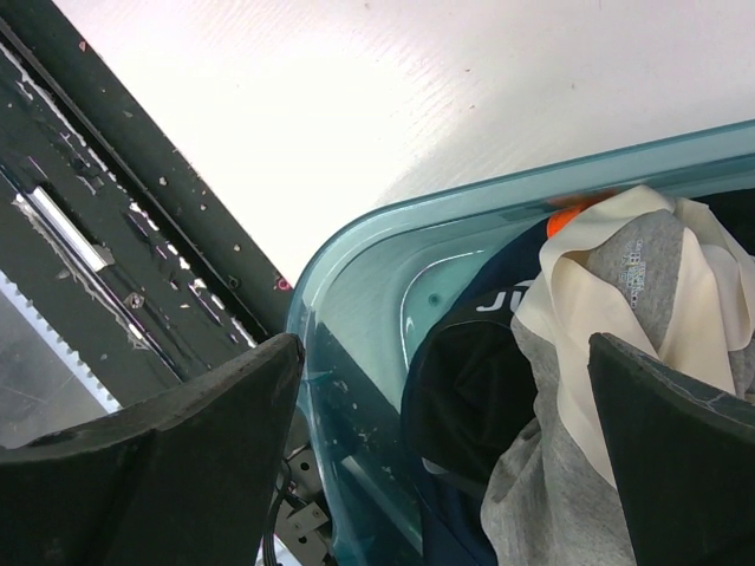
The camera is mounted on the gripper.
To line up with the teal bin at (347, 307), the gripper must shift left.
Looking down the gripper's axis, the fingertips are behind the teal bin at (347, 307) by 11.8 cm.
